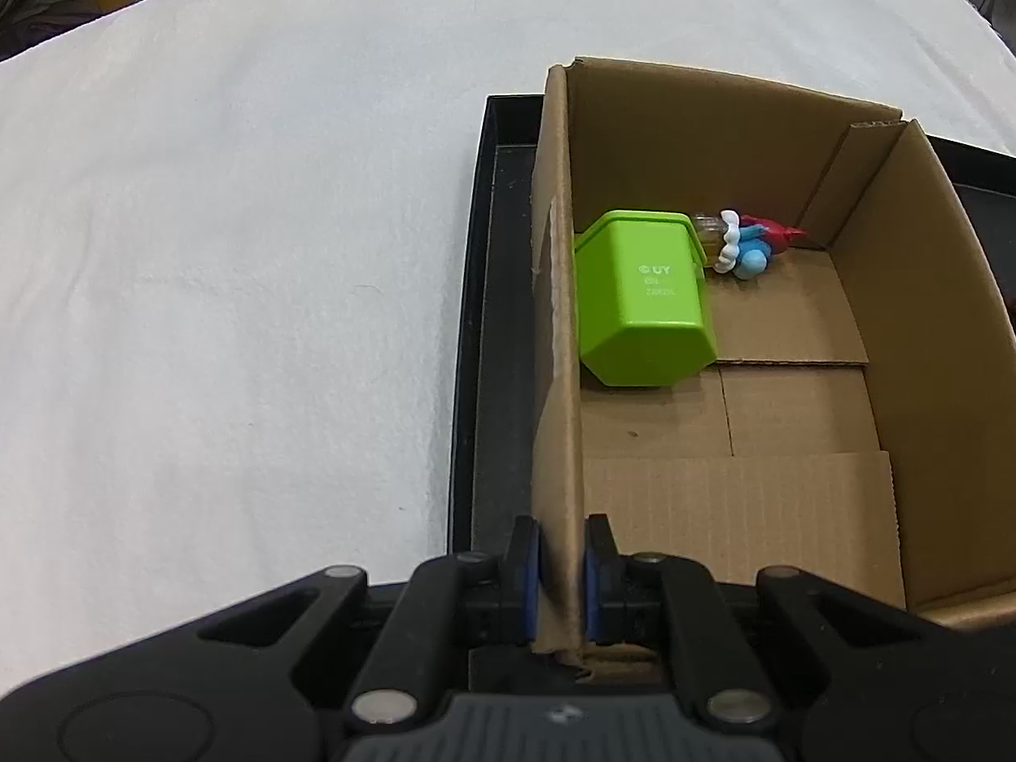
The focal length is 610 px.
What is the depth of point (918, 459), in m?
0.214
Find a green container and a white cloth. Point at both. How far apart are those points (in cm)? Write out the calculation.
Green container: at (644, 306), depth ≈ 20.5 cm
White cloth: at (204, 249), depth ≈ 29.6 cm
Difference across the image ≈ 23.5 cm
Depth difference = 29.6 - 20.5 = 9.1 cm
Distance = √(difference across the image² + depth difference²) = √(23.5² + 9.1²) = 25.2 cm
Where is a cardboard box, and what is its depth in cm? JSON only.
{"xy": [558, 347], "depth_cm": 14.5}
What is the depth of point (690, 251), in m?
0.218
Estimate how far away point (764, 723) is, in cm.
5.6
